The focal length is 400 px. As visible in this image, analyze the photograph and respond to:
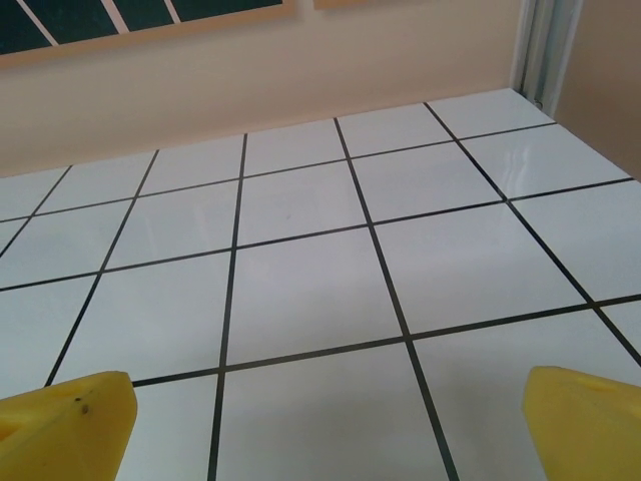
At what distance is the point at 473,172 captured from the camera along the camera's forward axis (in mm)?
320

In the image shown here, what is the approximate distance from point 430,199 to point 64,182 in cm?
36.6

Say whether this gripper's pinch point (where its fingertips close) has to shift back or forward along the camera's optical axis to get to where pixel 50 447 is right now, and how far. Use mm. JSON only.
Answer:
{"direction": "back", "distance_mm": 26}

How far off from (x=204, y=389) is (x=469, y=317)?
0.475 ft

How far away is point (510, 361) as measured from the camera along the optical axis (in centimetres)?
19.1

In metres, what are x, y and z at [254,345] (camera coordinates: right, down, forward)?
(-0.036, 0.056, 0.219)

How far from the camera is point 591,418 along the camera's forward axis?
71 mm

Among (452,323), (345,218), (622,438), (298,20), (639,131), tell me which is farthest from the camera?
(298,20)

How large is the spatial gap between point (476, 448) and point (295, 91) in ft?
1.27

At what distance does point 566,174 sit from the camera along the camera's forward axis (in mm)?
300

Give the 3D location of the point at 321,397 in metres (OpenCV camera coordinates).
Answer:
(0.000, 0.073, 0.190)

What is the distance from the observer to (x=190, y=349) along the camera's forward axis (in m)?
0.22

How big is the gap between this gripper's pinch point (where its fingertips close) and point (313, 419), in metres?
0.10

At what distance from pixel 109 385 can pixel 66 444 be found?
0.01 meters

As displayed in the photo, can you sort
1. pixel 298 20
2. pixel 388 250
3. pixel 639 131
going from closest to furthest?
pixel 388 250
pixel 639 131
pixel 298 20

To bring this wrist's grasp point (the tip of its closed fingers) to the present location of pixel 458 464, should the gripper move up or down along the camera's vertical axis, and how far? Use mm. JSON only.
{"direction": "down", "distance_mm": 55}

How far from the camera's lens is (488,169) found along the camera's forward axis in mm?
320

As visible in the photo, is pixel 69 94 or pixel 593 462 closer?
pixel 593 462

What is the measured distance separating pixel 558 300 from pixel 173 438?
0.689ft

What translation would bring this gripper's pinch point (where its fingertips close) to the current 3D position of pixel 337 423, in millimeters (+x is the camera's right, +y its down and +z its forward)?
(6, 47, 87)

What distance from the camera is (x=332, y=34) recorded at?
0.41m

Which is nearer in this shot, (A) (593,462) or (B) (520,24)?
(A) (593,462)

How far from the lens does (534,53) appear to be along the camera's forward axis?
42.0cm

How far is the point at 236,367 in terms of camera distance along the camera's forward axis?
0.688 feet

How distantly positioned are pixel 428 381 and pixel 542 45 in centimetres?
39.5

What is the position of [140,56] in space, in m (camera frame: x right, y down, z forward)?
(-0.186, -0.195, 0.406)

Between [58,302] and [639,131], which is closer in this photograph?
[58,302]
